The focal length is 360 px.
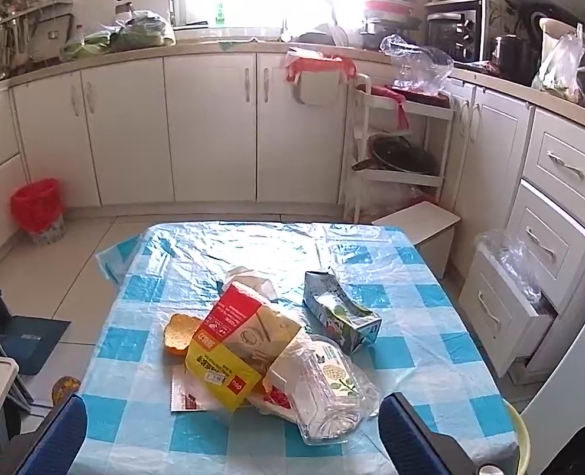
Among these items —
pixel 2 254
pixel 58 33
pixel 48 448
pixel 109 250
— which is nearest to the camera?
pixel 48 448

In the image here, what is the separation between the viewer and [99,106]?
1.31 metres

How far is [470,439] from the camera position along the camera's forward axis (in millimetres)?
312

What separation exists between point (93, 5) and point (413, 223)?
1.90 metres

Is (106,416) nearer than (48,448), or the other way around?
(48,448)

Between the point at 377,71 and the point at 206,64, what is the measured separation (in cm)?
67.1

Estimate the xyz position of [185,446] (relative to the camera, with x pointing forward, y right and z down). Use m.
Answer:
(0.288, -0.095, 0.194)

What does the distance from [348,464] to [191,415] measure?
16.4 centimetres

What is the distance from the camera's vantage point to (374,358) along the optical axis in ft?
1.36

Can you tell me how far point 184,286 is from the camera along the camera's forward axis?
50.8 centimetres

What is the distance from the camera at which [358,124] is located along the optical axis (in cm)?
132.8

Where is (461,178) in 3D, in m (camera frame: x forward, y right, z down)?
(1.241, 0.628, -0.233)

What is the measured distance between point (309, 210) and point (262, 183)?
0.24 metres

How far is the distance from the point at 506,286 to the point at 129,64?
1.51 metres

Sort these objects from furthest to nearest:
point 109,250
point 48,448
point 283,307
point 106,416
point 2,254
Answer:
point 2,254, point 109,250, point 283,307, point 106,416, point 48,448

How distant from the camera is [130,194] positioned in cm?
152.8

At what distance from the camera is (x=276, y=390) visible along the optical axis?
12.88 inches

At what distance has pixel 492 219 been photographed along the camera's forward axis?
105.5 centimetres

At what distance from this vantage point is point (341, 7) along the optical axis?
164.1 centimetres

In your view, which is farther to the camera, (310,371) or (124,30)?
(124,30)

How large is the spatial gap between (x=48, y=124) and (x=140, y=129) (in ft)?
1.46

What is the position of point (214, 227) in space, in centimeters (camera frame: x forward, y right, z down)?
(66.6, -14.3, -2.0)

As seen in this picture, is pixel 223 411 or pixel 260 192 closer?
pixel 223 411
